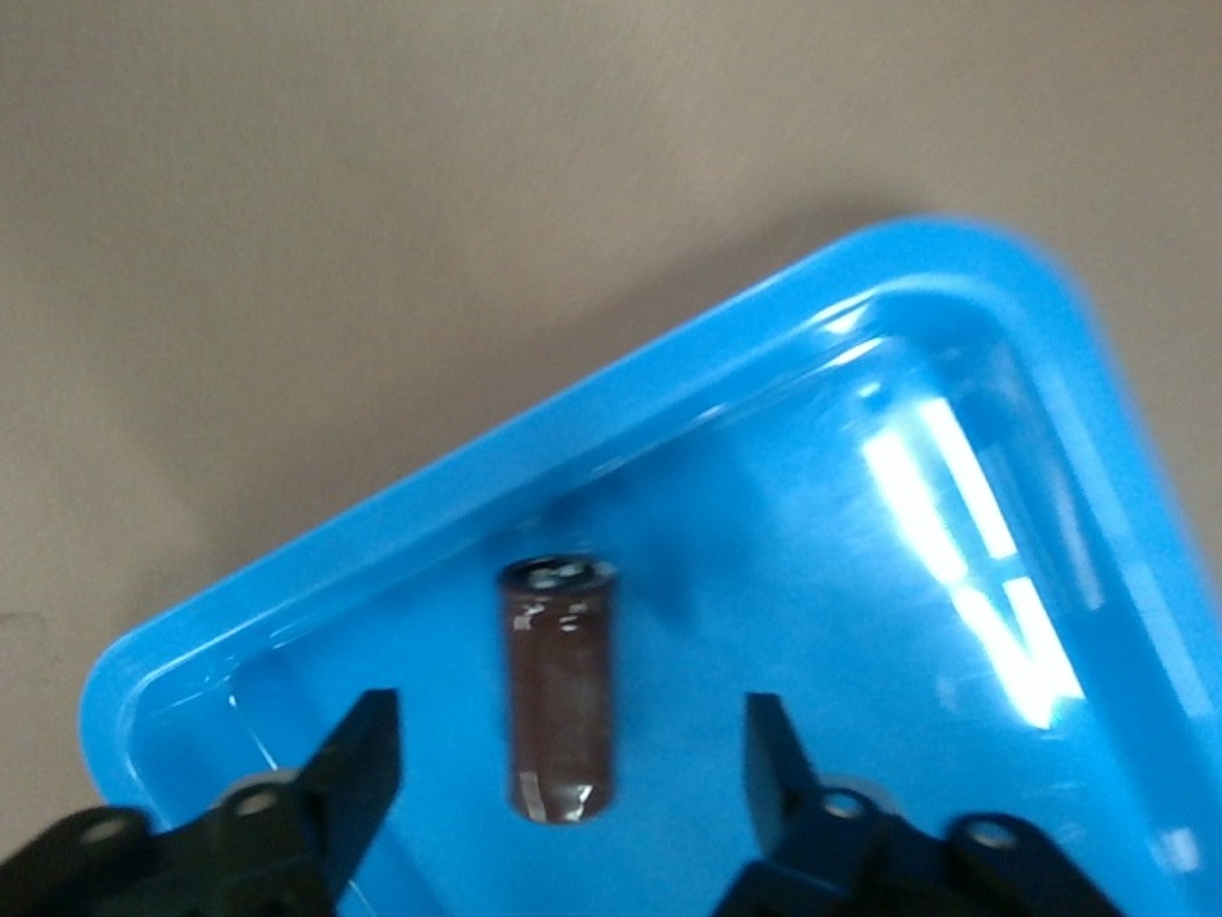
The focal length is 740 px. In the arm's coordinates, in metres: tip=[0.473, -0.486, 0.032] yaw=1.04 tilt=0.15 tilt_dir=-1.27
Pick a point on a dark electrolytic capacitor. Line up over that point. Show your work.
Dark electrolytic capacitor: pixel (554, 597)
Spot straight below the gripper: (577, 723)
Offset right in the image ≈ -0.004 m
Offset up in the image ≈ 0.031 m
Image right, in the arm's axes = (cos(yaw), sin(yaw)) = (cos(1.04), sin(1.04)) = (0.506, 0.862)
Image up, in the arm's axes = (-sin(yaw), cos(yaw)) = (-0.862, 0.506)
Move = offset right × image right + offset up × image up = -0.004 × (0.506, 0.862) + 0.031 × (-0.862, 0.506) = (-0.029, 0.012) m
Target = tip + move = (0.473, -0.486) + (-0.029, 0.012) = (0.444, -0.474) m
Length of the move = √((-0.029)² + 0.012²) = 0.031 m
Already lined up (within 0.02 m)? 0.031 ≥ 0.02, so no
